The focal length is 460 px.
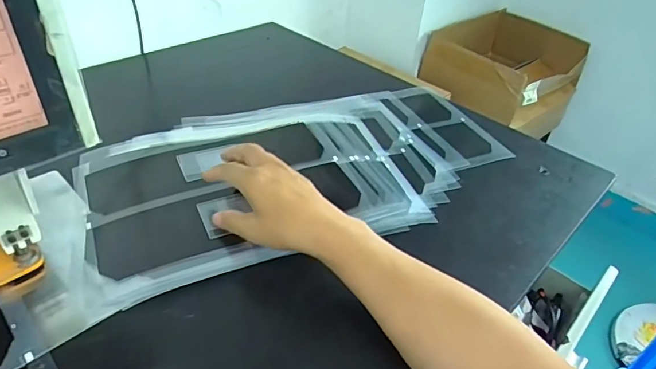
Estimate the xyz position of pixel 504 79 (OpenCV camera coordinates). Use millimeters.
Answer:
(549, -324, 1416)

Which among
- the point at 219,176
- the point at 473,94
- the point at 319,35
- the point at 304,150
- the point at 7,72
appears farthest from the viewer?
the point at 319,35

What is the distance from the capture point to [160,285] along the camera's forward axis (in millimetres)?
396

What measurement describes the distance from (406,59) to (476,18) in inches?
18.40

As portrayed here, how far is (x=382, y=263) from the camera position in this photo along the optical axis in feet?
1.14

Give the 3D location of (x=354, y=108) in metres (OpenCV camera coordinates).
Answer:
(0.039, -0.113, 0.677)

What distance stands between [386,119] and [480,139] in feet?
0.43

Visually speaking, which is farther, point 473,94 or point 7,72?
point 473,94

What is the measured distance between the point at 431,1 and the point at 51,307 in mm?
1338

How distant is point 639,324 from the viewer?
1.48 m

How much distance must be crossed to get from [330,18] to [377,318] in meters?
1.45

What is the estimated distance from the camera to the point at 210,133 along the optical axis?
1.872ft

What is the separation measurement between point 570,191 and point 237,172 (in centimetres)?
40.2

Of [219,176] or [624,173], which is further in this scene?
[624,173]

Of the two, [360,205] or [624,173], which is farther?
[624,173]

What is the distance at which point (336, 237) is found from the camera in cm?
36.1

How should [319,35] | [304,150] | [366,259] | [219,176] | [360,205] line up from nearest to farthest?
[366,259], [219,176], [360,205], [304,150], [319,35]

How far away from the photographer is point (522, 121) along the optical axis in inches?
59.35

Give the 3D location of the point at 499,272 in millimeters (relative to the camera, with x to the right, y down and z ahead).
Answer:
(165, 85, 442)

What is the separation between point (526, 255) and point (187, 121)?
17.27 inches

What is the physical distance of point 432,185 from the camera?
21.01 inches

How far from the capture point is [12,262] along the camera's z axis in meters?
0.39

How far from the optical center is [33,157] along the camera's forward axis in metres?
0.29
